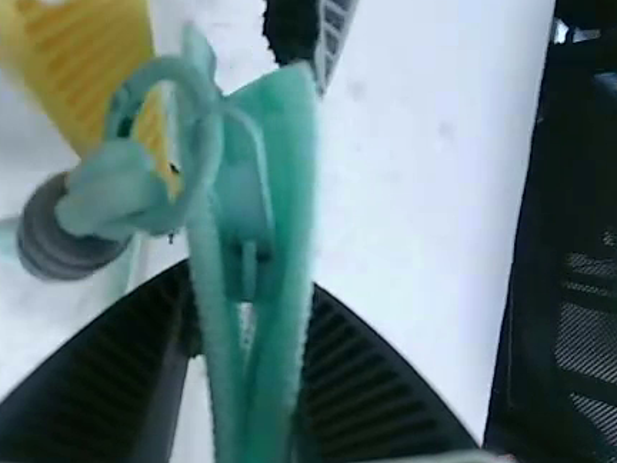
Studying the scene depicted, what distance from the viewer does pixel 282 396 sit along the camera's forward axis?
10.7cm

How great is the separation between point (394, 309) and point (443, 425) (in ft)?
1.146

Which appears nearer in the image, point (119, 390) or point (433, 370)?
point (119, 390)

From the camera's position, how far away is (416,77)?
1.410 ft

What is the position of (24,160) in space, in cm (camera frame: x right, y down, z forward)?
(-11.3, -2.8, 25.0)

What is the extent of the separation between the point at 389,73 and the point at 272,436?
1.101ft

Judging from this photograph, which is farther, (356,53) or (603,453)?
(603,453)

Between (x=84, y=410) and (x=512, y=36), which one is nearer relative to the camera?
(x=84, y=410)

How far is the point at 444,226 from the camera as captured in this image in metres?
0.474

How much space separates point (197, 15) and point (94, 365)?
0.234 metres

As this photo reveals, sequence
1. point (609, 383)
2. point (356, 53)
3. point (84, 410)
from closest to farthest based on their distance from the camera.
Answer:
point (84, 410)
point (356, 53)
point (609, 383)

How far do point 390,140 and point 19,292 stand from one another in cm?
25.0

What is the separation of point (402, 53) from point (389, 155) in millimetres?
66

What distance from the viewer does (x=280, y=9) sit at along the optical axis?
0.116 m

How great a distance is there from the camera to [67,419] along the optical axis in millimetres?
93

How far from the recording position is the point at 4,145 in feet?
0.801

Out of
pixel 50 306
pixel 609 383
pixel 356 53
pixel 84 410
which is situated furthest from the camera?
pixel 609 383

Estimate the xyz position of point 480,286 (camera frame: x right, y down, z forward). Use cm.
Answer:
(13.5, 4.3, 51.8)

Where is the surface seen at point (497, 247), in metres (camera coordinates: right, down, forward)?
(0.152, 0.013, 0.530)

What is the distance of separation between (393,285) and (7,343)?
255mm

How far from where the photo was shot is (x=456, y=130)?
0.471m

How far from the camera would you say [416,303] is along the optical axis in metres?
0.459

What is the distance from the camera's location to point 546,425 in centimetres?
67.7
